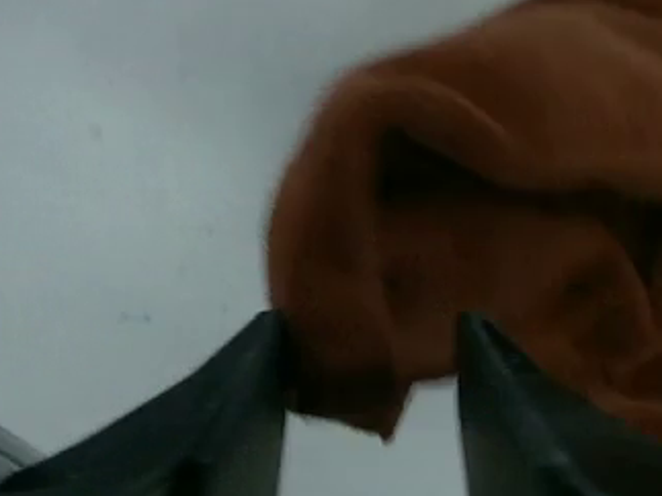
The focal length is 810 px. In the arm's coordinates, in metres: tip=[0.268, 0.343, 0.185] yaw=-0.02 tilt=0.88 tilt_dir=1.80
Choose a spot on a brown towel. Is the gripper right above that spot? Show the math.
Brown towel: pixel (593, 171)
Where the gripper would land: (371, 331)
Gap right in the image ≈ 0.036 m
Gap up in the image ≈ 0.032 m
Image right, in the arm's axes = (cos(yaw), sin(yaw)) = (cos(-0.02), sin(-0.02)) = (1.000, -0.020)
Image up, in the arm's axes = (-sin(yaw), cos(yaw)) = (0.020, 1.000)
Move = gap right × image right + gap up × image up = 0.036 × (1.000, -0.020) + 0.032 × (0.020, 1.000) = (0.037, 0.031) m
Goal = tip + move = (0.268, 0.343) + (0.037, 0.031) = (0.305, 0.374) m
Length of the move = √(0.037² + 0.031²) = 0.048 m
Lined up (within 0.02 m)? 0.048 ≥ 0.02, so no
